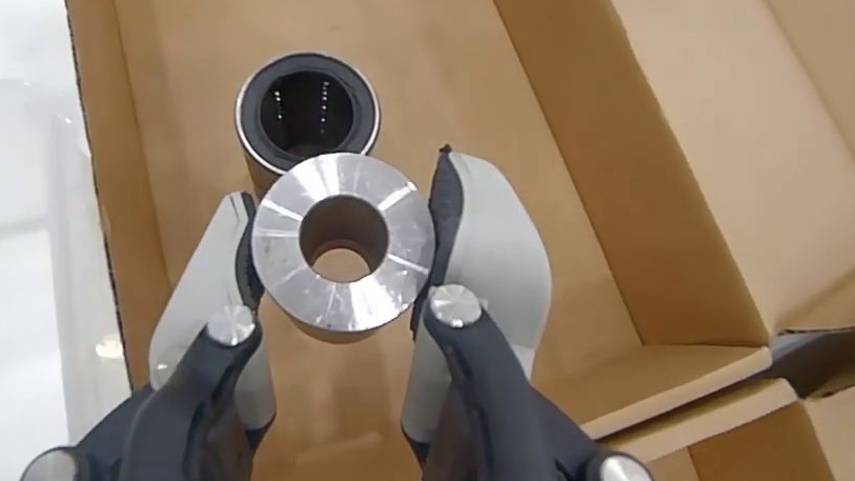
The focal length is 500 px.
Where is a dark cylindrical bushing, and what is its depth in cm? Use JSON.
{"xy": [303, 116], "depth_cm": 20.0}
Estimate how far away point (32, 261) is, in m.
0.222
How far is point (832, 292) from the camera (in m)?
0.198
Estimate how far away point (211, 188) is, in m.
0.234
